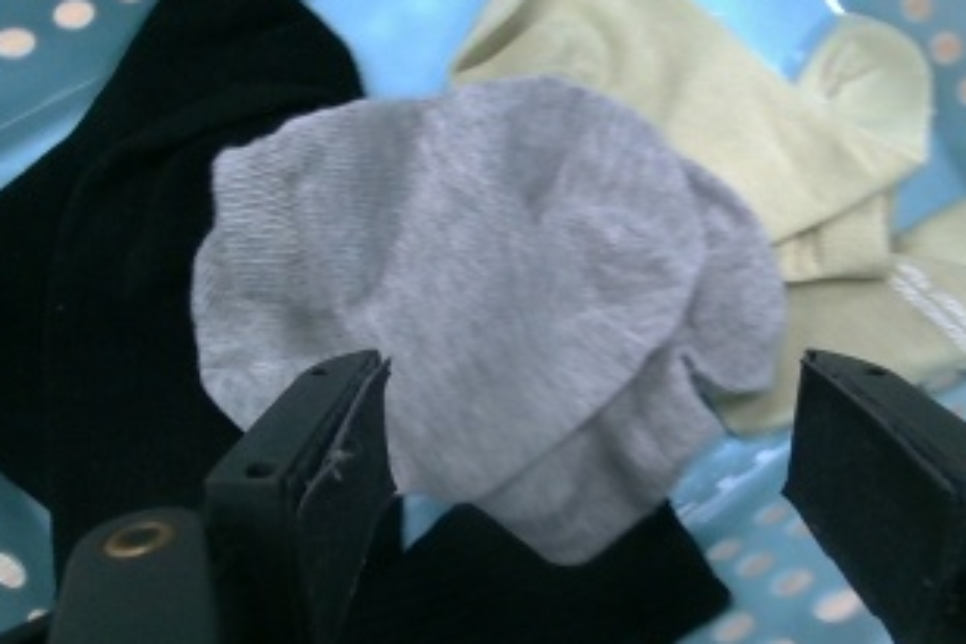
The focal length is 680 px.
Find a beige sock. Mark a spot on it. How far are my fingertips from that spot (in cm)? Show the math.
Where the fingertips would meet: at (587, 392), depth: about 11.2 cm
Beige sock: at (614, 32), depth: about 19.6 cm
Ahead = object depth - fingertip depth = 19.6 - 11.2 = 8.4 cm
Right of the fingertips: about 1.6 cm
Down from the fingertips: about -10.0 cm
Distance = sqrt(ahead^2 + right^2 + down^2) = sqrt(8.4^2 + 1.6^2 + (-10.0)^2) = 13.2 cm
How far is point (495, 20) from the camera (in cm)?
18.6
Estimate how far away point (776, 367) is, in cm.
18.5
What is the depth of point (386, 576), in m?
0.165
